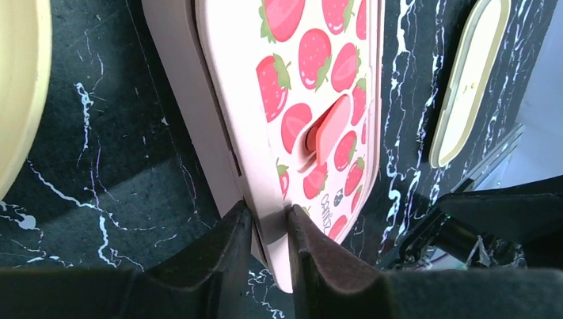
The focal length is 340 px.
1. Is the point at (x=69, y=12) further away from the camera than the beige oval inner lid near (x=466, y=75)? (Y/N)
N
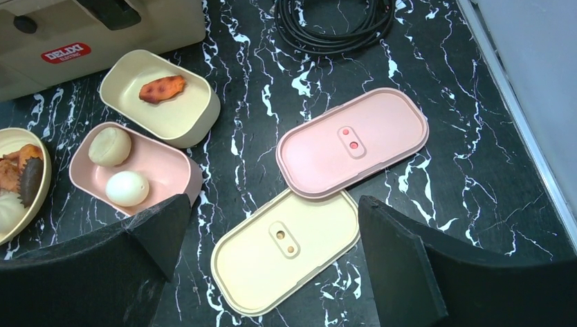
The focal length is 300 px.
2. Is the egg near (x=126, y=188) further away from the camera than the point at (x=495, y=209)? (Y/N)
Y
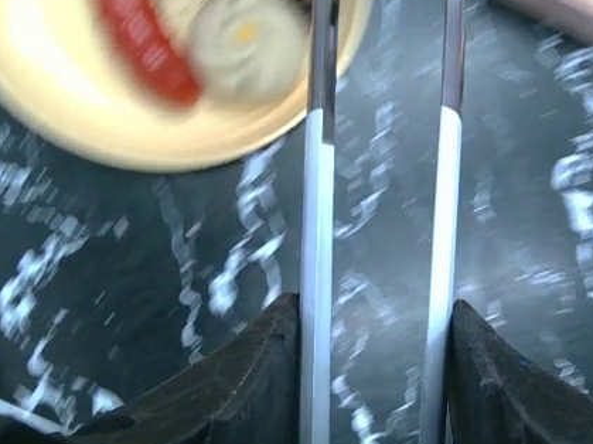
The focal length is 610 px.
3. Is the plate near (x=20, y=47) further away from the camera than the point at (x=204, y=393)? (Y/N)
Y
